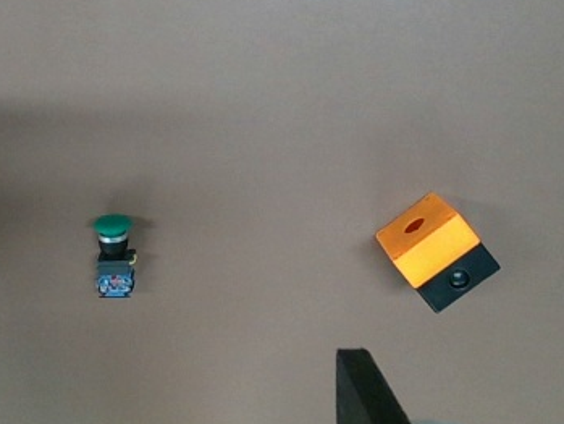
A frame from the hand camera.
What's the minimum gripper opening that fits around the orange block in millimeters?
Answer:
72 millimeters
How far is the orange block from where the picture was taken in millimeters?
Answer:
556 millimeters
